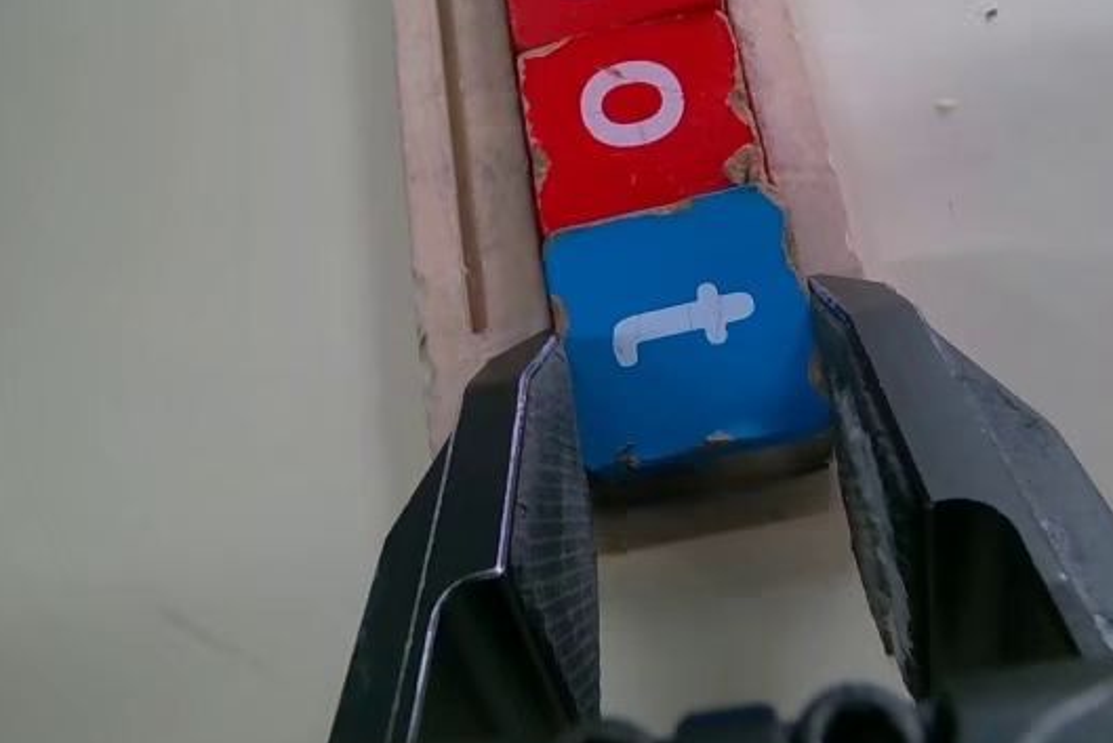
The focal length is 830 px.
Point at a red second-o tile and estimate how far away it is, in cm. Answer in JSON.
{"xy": [638, 125], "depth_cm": 11.4}
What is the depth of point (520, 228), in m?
0.119
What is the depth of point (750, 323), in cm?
9.8
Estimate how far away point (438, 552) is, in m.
0.065
